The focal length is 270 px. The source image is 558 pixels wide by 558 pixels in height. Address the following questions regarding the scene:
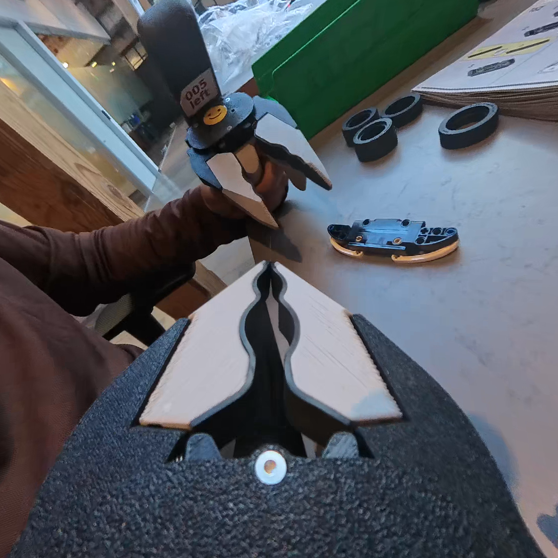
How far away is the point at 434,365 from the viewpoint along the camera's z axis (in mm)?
152

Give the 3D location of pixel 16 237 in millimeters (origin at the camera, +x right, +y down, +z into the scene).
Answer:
(-310, -48, 322)

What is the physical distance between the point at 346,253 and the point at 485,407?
14.2 cm

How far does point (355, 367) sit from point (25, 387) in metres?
0.286

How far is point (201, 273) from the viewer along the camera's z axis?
41.17 inches

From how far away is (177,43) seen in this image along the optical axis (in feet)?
0.722

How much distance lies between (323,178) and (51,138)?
0.844m

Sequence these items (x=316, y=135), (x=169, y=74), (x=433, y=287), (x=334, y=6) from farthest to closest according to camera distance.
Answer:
1. (x=334, y=6)
2. (x=316, y=135)
3. (x=169, y=74)
4. (x=433, y=287)

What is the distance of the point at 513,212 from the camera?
18.5 centimetres

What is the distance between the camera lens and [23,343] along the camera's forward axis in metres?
0.240

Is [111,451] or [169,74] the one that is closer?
[111,451]

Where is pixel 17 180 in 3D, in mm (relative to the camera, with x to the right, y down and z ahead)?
(-625, -233, 659)

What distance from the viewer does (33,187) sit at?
0.675 meters

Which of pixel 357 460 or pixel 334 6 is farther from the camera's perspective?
pixel 334 6

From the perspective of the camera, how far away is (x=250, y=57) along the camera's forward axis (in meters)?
0.714

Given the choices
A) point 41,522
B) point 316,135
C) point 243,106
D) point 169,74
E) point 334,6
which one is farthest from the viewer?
point 334,6

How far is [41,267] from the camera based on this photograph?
1.104 ft

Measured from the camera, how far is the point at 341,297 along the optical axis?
216 millimetres

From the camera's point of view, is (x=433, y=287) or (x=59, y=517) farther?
(x=433, y=287)

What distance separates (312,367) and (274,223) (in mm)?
161

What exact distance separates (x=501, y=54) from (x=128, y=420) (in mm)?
419

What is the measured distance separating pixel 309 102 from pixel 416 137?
17.8 centimetres

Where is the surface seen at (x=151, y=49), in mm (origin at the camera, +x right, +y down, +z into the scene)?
(-94, -170, 212)
